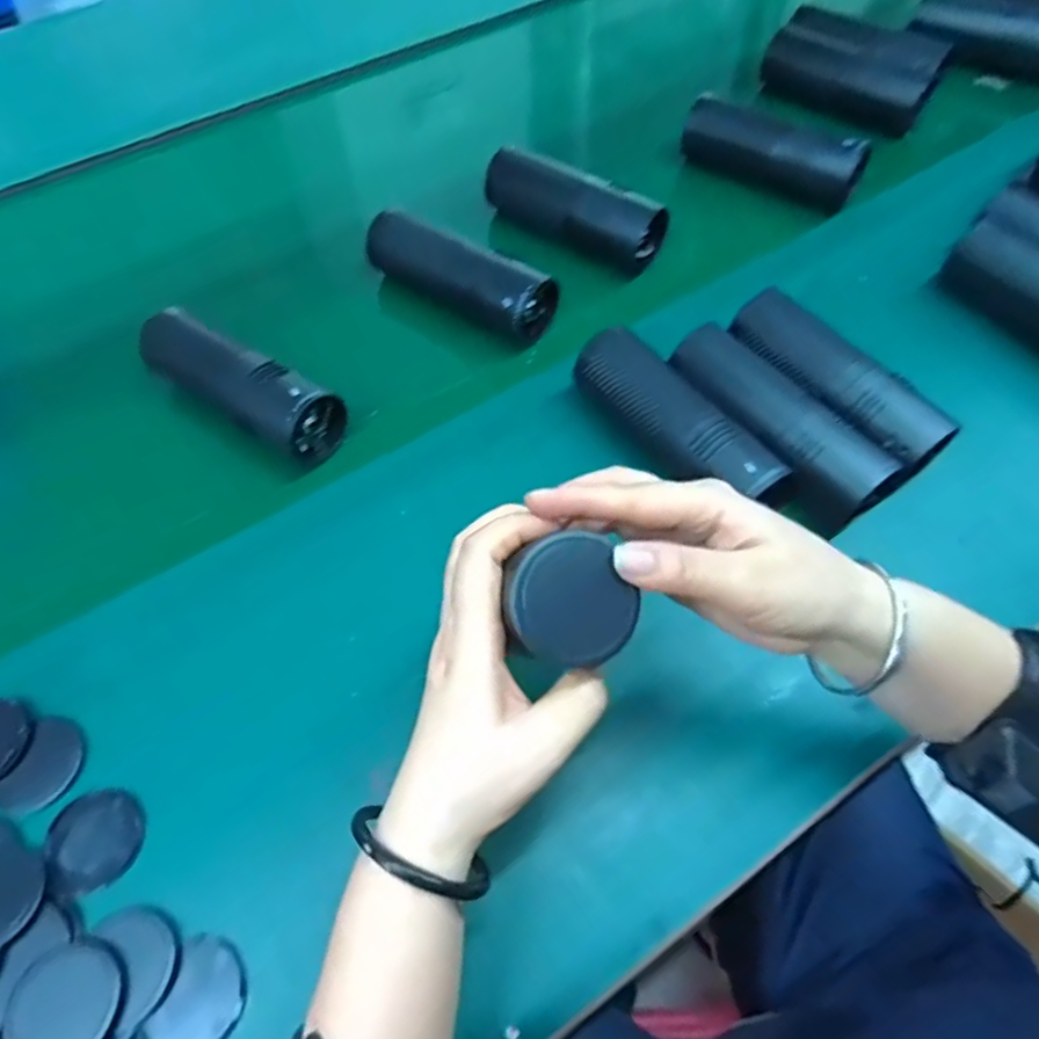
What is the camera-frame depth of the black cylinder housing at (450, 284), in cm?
55.3
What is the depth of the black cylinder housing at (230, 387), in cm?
49.9
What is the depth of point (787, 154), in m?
0.606
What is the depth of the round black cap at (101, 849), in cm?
36.9
